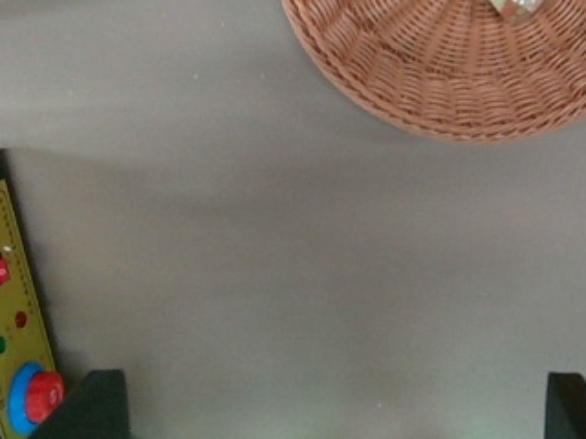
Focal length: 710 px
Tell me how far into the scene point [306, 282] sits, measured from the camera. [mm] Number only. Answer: 651
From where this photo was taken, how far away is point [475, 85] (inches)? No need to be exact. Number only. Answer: 21
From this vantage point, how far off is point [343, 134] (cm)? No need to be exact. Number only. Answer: 58
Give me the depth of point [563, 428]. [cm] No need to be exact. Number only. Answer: 13
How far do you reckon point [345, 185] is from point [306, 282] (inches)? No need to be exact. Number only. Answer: 4
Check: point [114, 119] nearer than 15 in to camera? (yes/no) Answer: No.
